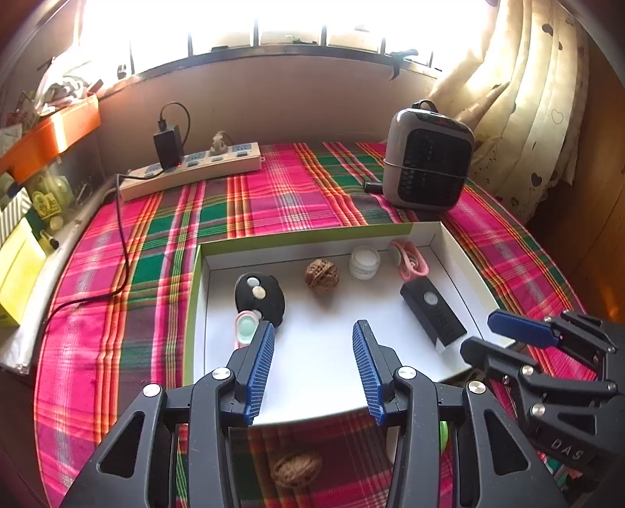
Query: Before I do anything, I need to know how wide the walnut at (322, 274) is. Tell me briefly.
Result: Looks like 2.8 cm.
